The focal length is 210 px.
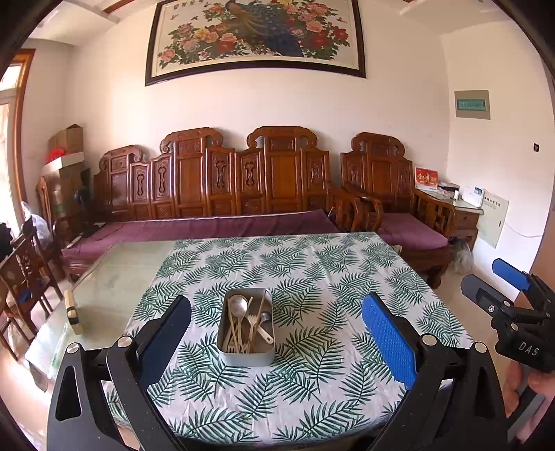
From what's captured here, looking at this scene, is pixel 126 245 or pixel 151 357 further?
pixel 126 245

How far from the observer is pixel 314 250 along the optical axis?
839mm

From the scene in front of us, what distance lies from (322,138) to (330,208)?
55.2cm

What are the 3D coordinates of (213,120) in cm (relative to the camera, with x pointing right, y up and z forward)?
(-48.5, 87.8, 139.4)

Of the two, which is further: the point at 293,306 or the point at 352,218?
the point at 352,218

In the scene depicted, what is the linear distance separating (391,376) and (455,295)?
140.0 centimetres

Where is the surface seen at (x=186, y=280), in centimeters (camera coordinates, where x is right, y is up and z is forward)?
(-30.3, -14.9, 66.1)

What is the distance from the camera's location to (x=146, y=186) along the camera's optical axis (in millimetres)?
1463

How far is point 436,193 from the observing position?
1.490m

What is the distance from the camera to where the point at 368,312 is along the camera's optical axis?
0.104 meters

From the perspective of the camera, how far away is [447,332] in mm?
403

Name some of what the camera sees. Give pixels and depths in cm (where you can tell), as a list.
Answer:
- grey metal tray [242, 357]: 37.1 cm
- small wooden block [73, 312]
- carved wooden sofa [215, 194]: 151.2 cm
- leaf-print tablecloth [312, 277]: 68.3 cm
- glass-topped table [114, 277]

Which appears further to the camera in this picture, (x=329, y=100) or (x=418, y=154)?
(x=418, y=154)

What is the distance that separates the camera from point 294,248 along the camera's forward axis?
859 millimetres

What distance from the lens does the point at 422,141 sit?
1.500 metres

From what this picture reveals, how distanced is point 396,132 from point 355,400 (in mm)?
1907

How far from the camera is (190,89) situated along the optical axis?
4.151 ft

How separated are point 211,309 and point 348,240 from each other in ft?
2.124
